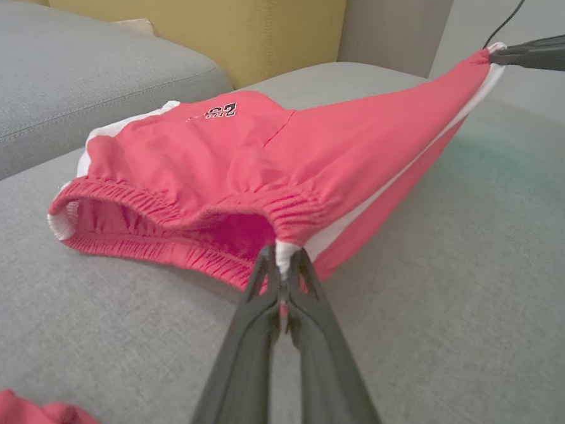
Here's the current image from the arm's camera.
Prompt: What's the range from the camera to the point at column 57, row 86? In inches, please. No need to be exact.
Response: 19in

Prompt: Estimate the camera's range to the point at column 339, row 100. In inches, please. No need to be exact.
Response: 16in

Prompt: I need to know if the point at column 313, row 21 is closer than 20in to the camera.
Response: No

